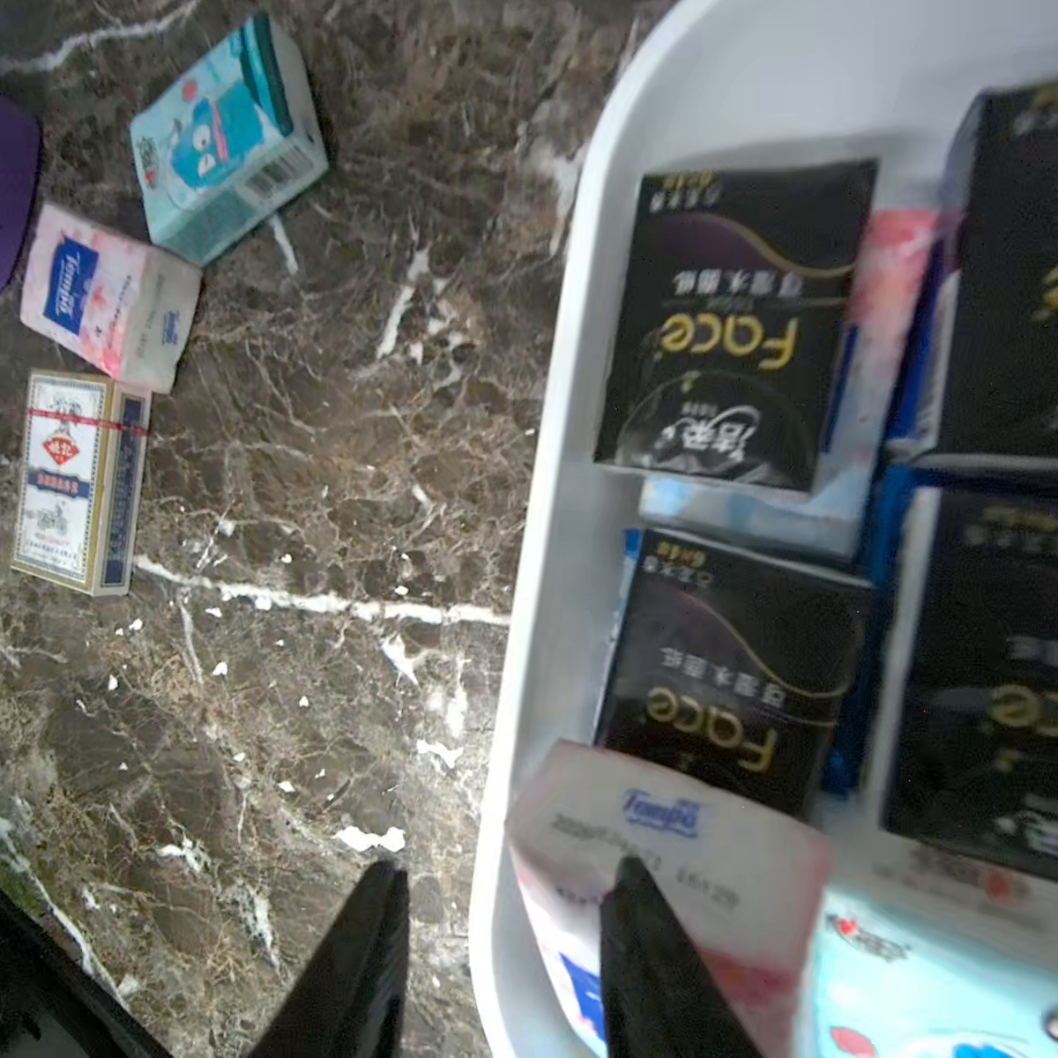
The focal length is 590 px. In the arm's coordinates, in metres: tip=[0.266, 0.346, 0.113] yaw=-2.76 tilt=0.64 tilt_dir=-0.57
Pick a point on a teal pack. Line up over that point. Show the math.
Teal pack: pixel (226, 141)
Where the gripper would land: (531, 844)
Offset right in the image ≈ -0.135 m
Offset up in the image ≈ 0.190 m
Image right, in the arm's axes = (cos(yaw), sin(yaw)) = (cos(-2.76), sin(-2.76)) = (-0.928, -0.372)
Image up, in the arm's axes = (-sin(yaw), cos(yaw)) = (0.372, -0.928)
Move = offset right × image right + offset up × image up = -0.135 × (-0.928, -0.372) + 0.190 × (0.372, -0.928) = (0.196, -0.126) m
Goal = tip + move = (0.266, 0.346) + (0.196, -0.126) = (0.462, 0.220) m
Length of the move = √(0.196² + (-0.126)²) = 0.233 m
Already lined up (within 0.02 m)? 0.233 ≥ 0.02, so no
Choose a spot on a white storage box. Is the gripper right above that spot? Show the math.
White storage box: pixel (755, 82)
Where the gripper would land: (531, 844)
Offset right in the image ≈ 0.040 m
Offset up in the image ≈ 0.147 m
Image right, in the arm's axes = (cos(yaw), sin(yaw)) = (cos(-2.76), sin(-2.76)) = (-0.928, -0.372)
Image up, in the arm's axes = (-sin(yaw), cos(yaw)) = (0.372, -0.928)
Move = offset right × image right + offset up × image up = 0.040 × (-0.928, -0.372) + 0.147 × (0.372, -0.928) = (0.018, -0.151) m
Goal = tip + move = (0.266, 0.346) + (0.018, -0.151) = (0.284, 0.195) m
Length of the move = √(0.018² + (-0.151)²) = 0.152 m
Lined up (within 0.02 m)? 0.152 ≥ 0.02, so no
